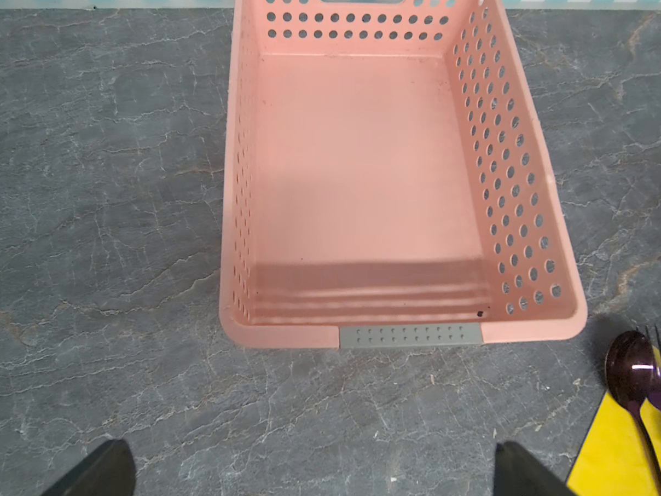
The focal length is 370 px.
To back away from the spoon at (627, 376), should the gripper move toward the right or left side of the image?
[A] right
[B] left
B

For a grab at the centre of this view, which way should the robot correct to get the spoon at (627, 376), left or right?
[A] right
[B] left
A

